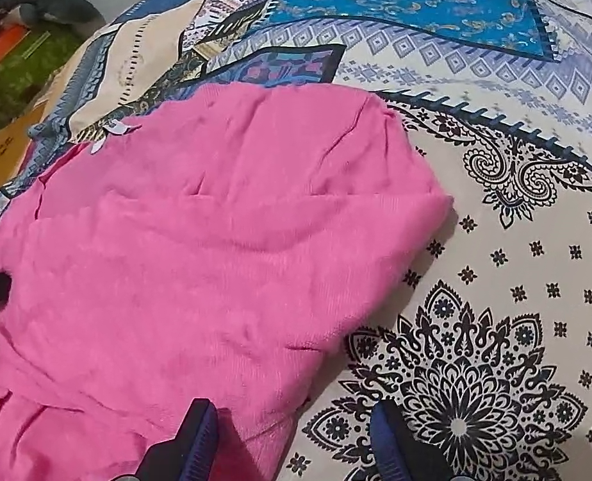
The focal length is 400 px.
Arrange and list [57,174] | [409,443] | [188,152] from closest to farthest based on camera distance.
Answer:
[409,443] < [188,152] < [57,174]

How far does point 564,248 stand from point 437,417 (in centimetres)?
9.3

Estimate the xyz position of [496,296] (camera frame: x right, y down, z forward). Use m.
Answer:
(0.080, 0.019, 0.142)

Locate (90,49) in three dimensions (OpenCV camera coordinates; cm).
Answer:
(-34.0, -34.3, 55.6)

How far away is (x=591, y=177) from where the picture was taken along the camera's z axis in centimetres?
15.5

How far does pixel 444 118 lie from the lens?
0.177m

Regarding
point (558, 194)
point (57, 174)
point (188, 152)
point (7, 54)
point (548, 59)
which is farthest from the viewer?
point (7, 54)

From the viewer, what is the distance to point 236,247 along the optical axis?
0.151 meters

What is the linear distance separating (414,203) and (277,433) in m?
0.097

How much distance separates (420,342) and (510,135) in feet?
0.373

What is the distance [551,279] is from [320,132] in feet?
0.382

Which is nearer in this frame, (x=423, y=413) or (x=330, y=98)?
(x=423, y=413)

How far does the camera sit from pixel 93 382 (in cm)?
14.1

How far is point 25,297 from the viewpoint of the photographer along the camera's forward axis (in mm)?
183

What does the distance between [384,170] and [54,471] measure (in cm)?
18.4

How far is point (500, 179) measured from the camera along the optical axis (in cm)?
16.1

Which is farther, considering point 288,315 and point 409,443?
point 288,315

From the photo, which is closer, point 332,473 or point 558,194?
point 332,473

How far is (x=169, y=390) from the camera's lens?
0.129m

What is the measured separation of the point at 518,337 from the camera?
5.21 inches

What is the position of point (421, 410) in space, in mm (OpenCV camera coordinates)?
(44, 57, 123)

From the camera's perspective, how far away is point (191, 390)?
12.6 centimetres

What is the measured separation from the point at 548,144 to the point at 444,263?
0.091 metres
